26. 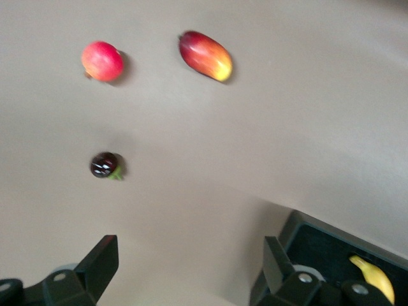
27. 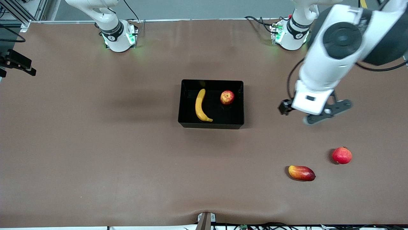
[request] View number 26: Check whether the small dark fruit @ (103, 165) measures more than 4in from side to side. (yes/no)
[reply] No
